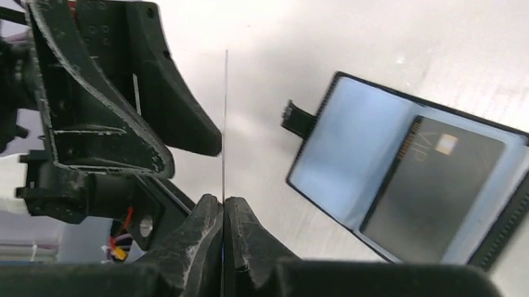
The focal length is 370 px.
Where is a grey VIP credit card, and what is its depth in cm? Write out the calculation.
Location: (441, 169)
Edges: (389, 169), (469, 210)
Size in pixels = sqrt((469 - 389)^2 + (210 - 169)^2) = 90 px
Actual size ≈ 5.1 cm
Distance = focal length * actual size / size in pixels = 370 * 5.1 / 90 = 21.0 cm
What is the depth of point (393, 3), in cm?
27.0
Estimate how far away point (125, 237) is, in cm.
52.8
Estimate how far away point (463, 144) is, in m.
0.21
